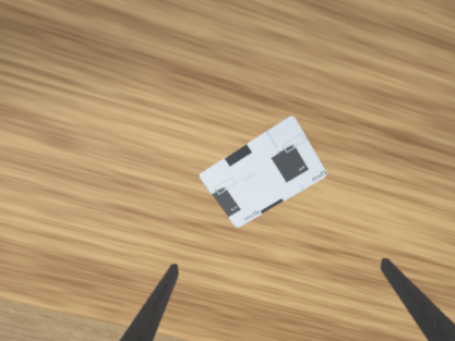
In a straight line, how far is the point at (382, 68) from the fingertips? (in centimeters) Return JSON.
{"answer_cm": 16.1}
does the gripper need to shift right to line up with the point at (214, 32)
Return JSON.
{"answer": false}
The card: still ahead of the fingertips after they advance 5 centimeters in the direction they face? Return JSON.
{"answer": true}
